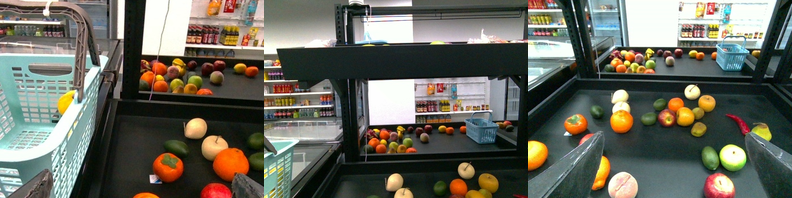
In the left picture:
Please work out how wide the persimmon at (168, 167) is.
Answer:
The real width of the persimmon at (168, 167) is roughly 0.084 meters.
